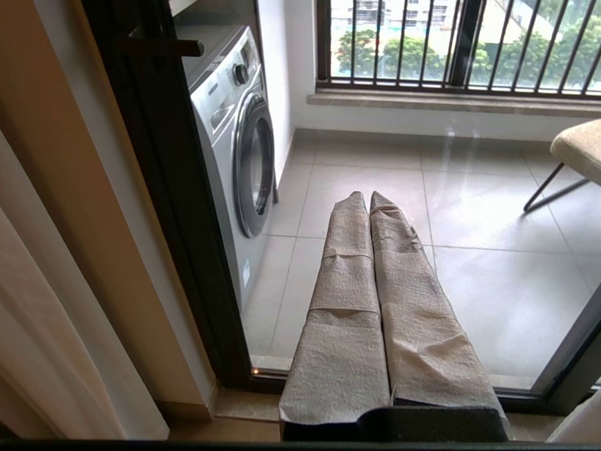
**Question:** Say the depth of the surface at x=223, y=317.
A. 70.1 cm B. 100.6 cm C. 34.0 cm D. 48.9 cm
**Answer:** B

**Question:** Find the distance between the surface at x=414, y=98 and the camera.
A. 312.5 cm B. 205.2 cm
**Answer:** B

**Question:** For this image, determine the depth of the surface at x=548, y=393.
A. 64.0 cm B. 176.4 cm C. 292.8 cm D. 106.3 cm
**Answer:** D

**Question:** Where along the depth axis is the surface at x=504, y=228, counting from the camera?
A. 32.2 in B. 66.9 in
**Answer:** B

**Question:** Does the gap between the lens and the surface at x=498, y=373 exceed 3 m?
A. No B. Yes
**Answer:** A

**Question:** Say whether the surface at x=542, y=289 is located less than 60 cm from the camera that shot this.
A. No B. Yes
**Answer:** A

